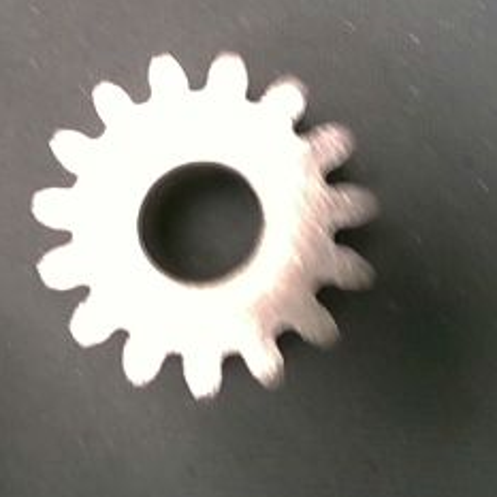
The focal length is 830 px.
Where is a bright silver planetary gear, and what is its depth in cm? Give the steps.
Location: (203, 323)
Edge pixels: (203, 88), (203, 397)
Size in pixels = 397 - 88 = 309 px
Actual size: about 3.8 cm
Depth = focal length * actual size / size in pixels = 830 * 3.8 / 309 = 10.2 cm
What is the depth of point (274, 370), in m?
0.100
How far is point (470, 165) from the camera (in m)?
0.119
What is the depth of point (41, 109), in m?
0.128
